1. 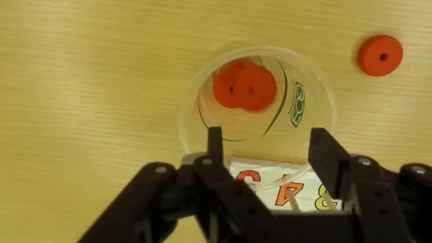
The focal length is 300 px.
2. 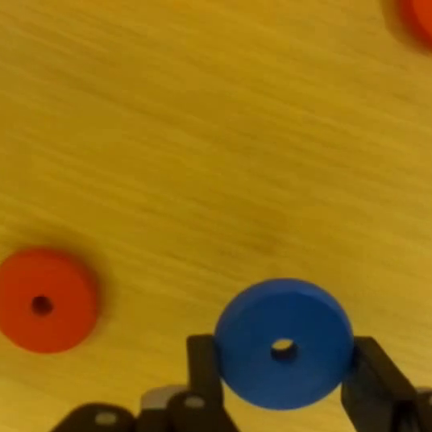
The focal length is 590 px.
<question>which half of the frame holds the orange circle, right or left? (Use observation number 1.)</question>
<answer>right</answer>
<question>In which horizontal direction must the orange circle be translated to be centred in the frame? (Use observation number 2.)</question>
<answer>right</answer>
